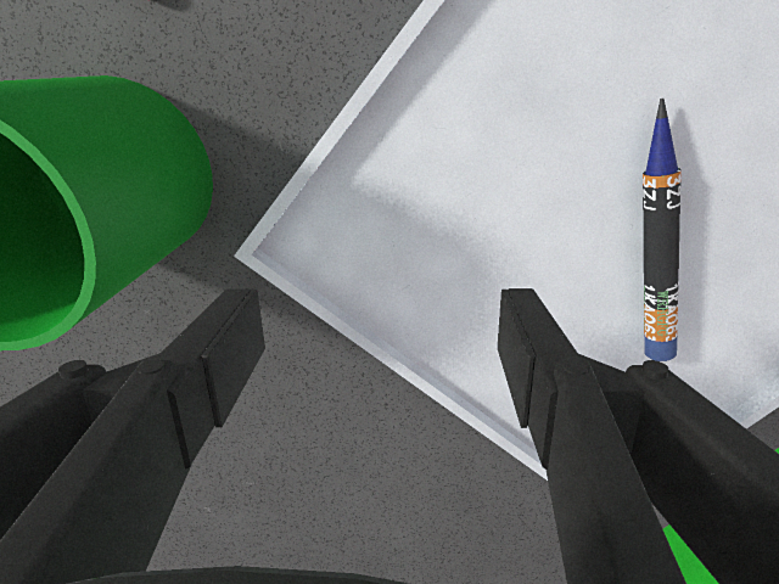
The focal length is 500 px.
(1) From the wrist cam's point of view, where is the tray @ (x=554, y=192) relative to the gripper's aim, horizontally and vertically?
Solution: Right 67 mm and up 19 mm.
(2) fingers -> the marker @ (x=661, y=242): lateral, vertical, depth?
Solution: Right 108 mm, up 2 mm and forward 65 mm.
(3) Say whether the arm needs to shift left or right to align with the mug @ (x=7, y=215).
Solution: Left.
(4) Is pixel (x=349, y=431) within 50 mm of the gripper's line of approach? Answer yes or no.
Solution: No.
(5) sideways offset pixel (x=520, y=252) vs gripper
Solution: Right 55 mm.
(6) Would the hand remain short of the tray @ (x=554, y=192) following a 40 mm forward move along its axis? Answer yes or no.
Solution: Yes.
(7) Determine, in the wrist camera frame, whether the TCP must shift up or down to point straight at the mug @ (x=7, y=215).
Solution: Up.
